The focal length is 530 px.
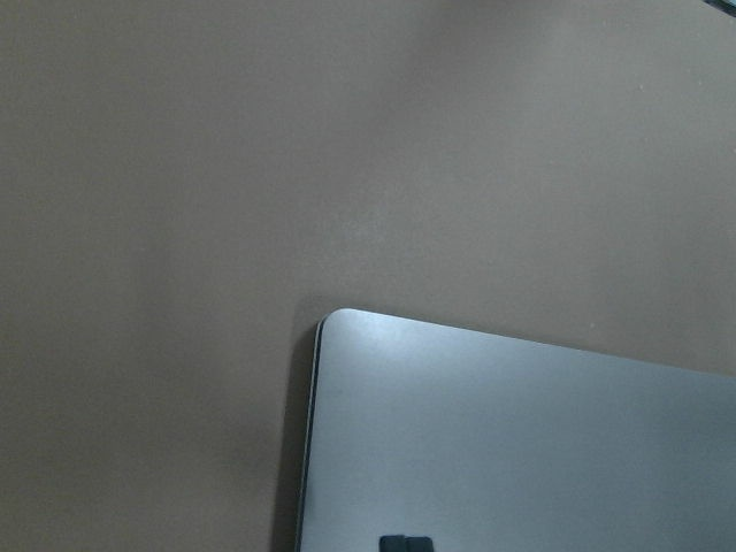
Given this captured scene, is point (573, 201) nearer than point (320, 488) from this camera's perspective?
No

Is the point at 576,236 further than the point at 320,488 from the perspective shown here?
Yes

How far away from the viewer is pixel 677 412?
29.0 cm

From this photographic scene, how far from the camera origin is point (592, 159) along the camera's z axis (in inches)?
12.95

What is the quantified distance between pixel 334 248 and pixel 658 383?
19.4 centimetres

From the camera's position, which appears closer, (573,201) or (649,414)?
(649,414)

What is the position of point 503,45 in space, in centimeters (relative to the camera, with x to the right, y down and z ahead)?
(8.1, -14.0, 32.2)

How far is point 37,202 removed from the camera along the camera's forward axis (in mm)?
193

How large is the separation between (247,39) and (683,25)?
36.0cm

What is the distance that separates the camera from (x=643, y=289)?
0.32 metres

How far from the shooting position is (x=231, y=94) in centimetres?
23.7

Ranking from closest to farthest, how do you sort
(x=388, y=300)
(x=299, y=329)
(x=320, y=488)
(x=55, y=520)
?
(x=55, y=520), (x=320, y=488), (x=299, y=329), (x=388, y=300)

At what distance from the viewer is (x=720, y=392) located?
31.0 centimetres

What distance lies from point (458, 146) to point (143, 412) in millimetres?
199

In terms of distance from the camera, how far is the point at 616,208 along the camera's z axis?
32.6cm

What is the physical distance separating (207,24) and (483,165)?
0.502 feet

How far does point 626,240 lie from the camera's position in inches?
12.68

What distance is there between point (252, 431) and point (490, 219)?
161 millimetres

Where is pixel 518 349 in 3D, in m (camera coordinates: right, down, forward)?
(0.072, 0.034, 0.256)

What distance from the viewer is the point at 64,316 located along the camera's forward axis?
0.19m

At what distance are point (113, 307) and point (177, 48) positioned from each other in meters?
0.12

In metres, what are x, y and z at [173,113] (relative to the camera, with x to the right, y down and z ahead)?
(-0.082, -0.069, 0.223)

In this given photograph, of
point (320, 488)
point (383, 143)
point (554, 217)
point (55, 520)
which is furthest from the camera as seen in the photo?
point (554, 217)
